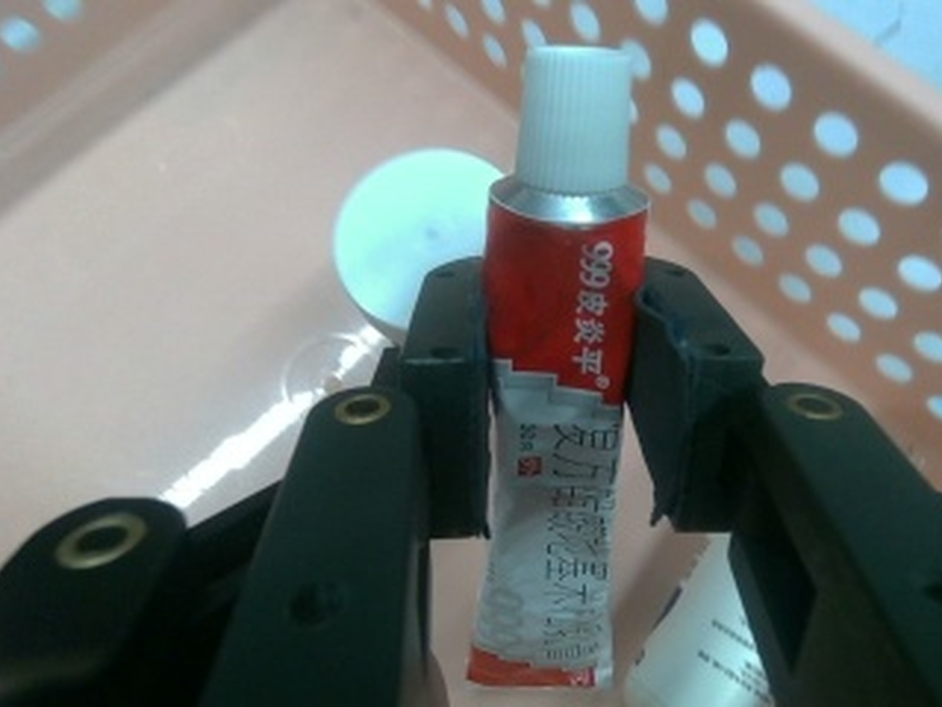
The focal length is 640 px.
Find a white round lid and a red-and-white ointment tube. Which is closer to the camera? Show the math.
White round lid: pixel (398, 251), depth ≈ 12.7 cm
Red-and-white ointment tube: pixel (566, 296), depth ≈ 8.7 cm
Comparison: 8.7 < 12.7
Closer: red-and-white ointment tube
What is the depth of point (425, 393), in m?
0.081
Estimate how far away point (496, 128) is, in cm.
19.4
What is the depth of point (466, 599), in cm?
16.0
